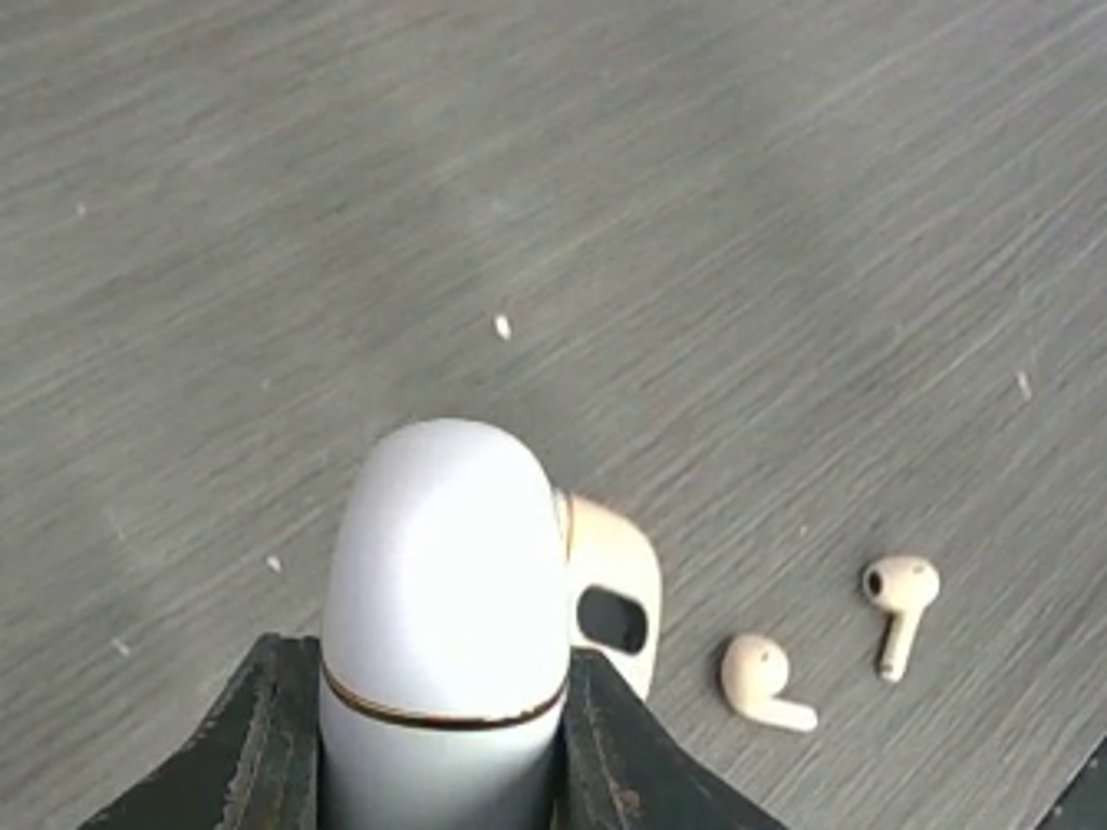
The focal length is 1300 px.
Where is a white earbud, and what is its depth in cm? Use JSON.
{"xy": [752, 663], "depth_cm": 29.7}
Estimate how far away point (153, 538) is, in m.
0.242
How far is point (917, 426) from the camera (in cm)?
36.0
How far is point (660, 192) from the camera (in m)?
0.328
